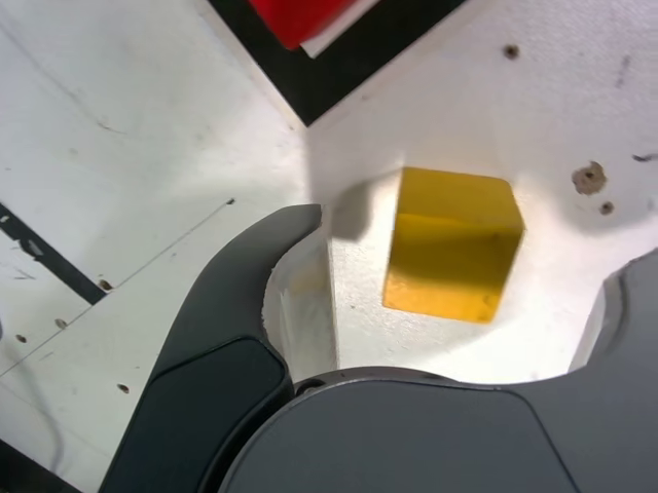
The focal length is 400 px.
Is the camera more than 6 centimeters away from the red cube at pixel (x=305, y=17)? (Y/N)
Y.
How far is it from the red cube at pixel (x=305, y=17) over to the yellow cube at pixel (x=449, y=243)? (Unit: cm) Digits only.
7.7
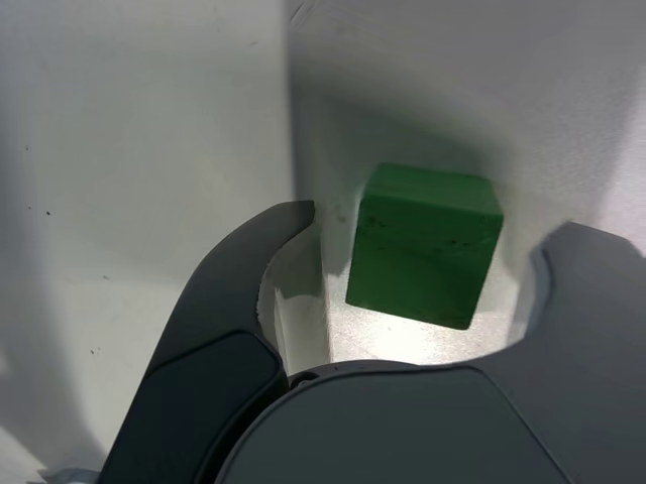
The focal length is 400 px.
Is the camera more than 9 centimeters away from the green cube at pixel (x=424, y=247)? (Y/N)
Y.
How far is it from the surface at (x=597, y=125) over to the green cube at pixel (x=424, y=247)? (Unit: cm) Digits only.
7.0
